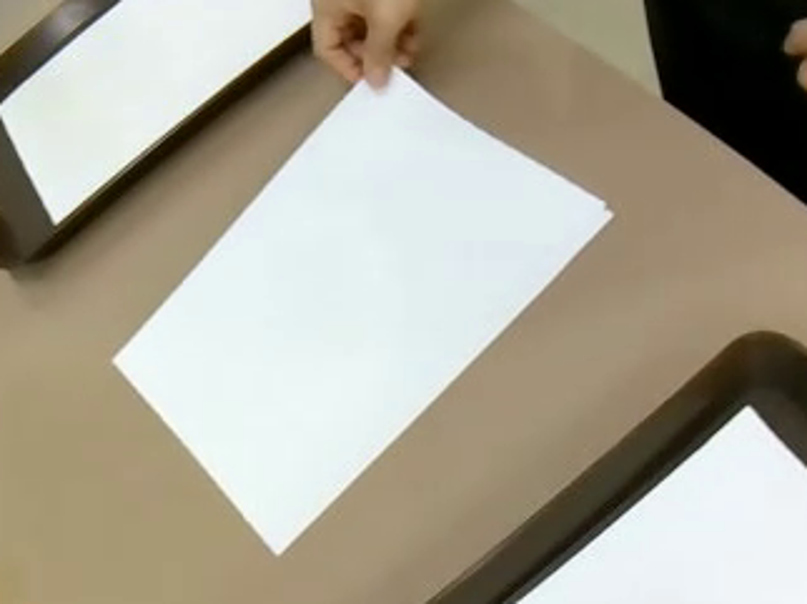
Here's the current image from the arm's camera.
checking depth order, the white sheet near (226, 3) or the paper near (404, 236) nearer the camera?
The paper.
